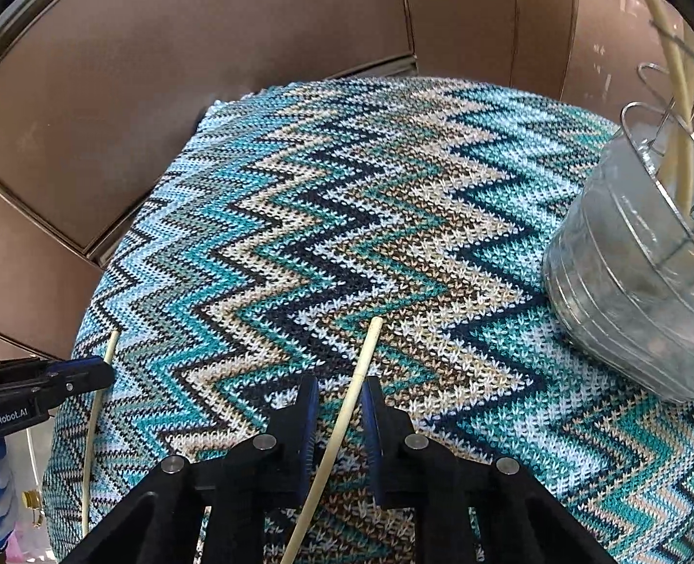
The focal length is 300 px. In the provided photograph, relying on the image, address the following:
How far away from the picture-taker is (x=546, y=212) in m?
0.147

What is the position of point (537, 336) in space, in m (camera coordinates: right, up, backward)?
(0.090, -0.024, -0.120)

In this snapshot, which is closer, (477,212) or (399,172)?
(477,212)

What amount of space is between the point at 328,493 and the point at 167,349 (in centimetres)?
12.6

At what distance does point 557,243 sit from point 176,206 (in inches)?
10.45

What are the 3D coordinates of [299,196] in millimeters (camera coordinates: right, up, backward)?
(-30, 55, -185)

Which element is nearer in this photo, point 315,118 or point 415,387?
point 415,387

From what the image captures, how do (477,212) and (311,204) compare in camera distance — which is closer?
(477,212)

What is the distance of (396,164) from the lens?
0.595ft

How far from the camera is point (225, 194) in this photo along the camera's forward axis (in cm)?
20.6

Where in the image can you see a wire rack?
[638,287]

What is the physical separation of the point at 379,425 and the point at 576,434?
0.325 feet

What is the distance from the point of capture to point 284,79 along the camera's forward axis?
0.312m

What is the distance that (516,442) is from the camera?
101 millimetres

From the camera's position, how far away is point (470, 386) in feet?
0.384

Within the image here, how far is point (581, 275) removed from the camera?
3.70 inches

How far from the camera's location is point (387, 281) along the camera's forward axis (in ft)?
0.482

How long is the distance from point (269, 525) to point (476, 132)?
269 mm
